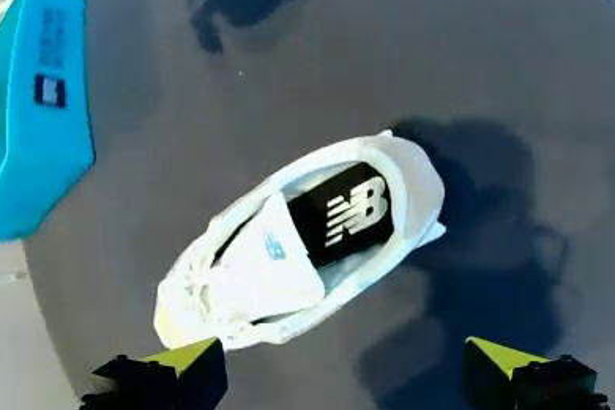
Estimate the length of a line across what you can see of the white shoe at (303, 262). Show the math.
True size: about 8.8 cm
Opposite edges: (252, 191), (337, 308)
Apparent size = sqrt((337 - 252)^2 + (308 - 191)^2) = 145 px
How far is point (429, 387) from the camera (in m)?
0.272
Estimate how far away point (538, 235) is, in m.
0.247
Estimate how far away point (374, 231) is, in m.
0.232
